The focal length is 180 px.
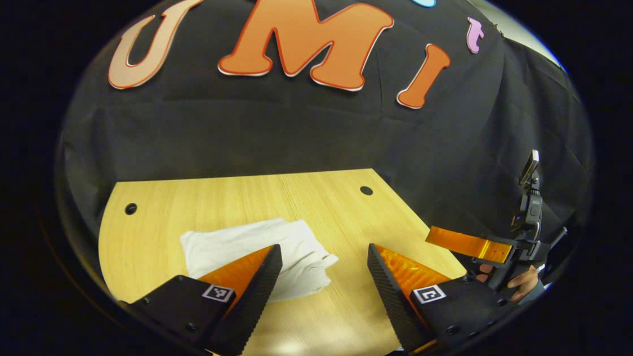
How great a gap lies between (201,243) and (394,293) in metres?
0.47

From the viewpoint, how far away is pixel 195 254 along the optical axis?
342 millimetres

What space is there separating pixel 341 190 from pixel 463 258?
0.68 meters

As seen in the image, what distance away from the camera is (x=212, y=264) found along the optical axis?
339mm

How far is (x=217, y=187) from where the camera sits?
57.0cm

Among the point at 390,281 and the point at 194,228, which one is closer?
the point at 390,281

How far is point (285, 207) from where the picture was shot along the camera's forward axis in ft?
1.89

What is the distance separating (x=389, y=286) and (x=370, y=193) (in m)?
0.67

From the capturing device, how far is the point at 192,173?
0.53 metres

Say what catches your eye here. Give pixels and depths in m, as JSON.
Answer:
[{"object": "desk", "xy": [246, 197], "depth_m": 0.568}]

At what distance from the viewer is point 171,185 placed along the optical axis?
1.659ft

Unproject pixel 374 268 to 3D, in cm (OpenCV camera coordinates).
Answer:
(4.8, 8.9, 13.1)

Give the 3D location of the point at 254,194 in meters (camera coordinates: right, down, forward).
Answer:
(-0.211, 0.063, 0.590)

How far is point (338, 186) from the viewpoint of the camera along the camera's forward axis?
2.363 feet

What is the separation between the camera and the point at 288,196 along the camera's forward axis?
616 millimetres

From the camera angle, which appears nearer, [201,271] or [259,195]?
[201,271]

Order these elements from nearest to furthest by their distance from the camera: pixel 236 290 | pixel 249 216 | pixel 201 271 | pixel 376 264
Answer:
pixel 236 290, pixel 376 264, pixel 201 271, pixel 249 216

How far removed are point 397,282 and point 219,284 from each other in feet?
0.38
